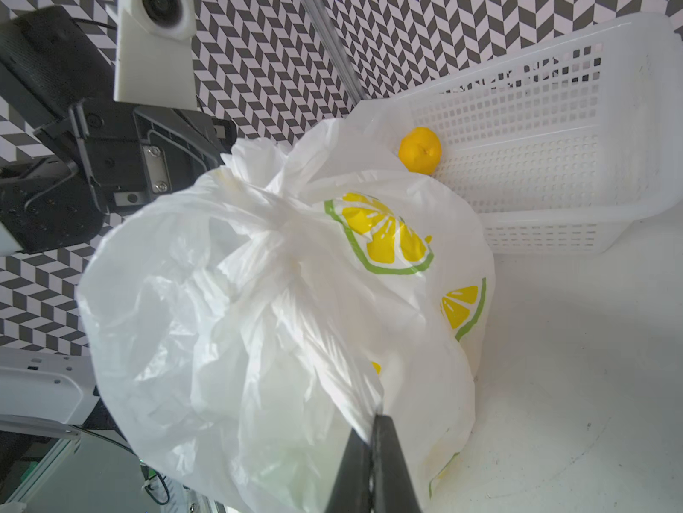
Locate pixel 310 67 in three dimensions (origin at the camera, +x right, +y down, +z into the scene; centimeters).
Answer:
(-7.7, -44.6, 74.4)

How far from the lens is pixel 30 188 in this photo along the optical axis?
0.215 meters

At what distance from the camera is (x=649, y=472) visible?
19.5 cm

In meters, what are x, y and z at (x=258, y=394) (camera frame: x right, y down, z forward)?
(-0.030, 0.048, 0.105)

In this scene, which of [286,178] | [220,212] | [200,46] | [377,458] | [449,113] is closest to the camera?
[377,458]

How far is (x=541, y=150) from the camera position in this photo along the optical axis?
0.405m

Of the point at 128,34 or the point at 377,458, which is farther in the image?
the point at 128,34

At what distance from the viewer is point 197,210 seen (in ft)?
0.387

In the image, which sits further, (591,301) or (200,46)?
(200,46)

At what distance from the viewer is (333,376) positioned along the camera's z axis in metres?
0.089

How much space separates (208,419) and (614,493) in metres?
0.287

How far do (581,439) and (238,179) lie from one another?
0.311m

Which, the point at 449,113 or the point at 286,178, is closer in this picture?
the point at 286,178

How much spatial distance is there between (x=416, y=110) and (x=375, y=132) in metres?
0.073

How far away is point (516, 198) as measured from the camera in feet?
1.256

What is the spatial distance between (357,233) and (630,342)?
0.282 metres

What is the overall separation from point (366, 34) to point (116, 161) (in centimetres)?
64.1

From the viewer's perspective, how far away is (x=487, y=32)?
47.9cm

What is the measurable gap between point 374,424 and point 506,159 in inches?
18.07

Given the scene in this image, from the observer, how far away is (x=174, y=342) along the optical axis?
0.399 ft

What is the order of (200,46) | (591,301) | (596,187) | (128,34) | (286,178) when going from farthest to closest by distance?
(200,46) > (596,187) > (591,301) > (128,34) > (286,178)

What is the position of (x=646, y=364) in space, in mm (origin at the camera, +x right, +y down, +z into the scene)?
(255, 85, 228)

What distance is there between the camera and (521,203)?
375 mm
